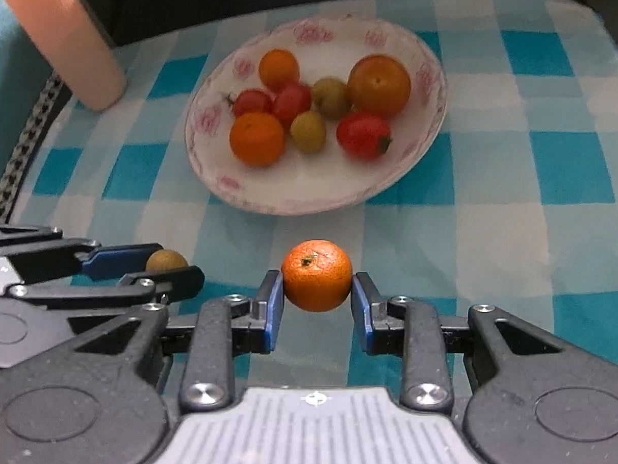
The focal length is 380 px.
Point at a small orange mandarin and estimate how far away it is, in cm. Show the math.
Pixel: (316, 281)
Edges: (316, 240), (316, 312)
Span in the image = 312 − 240 = 72 px
Real span ≈ 2.7 cm
Depth = focal length × real span / span in the image = 380 × 2.7 / 72 = 14.2 cm
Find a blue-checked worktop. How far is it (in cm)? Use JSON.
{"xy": [542, 206], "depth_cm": 20.3}
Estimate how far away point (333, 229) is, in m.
0.232
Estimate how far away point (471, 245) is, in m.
0.204
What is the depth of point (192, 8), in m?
0.364
